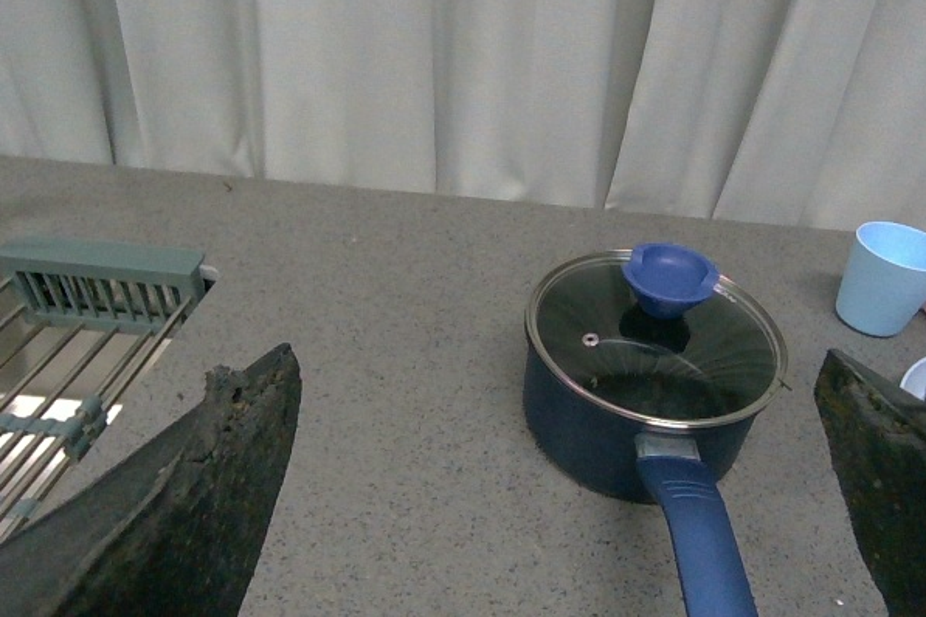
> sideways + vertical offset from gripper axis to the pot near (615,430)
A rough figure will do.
Right 58 millimeters, then down 196 millimeters.
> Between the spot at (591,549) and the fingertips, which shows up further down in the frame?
The spot at (591,549).
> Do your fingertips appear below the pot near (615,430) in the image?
No.
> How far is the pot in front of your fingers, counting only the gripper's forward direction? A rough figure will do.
~177 millimeters.
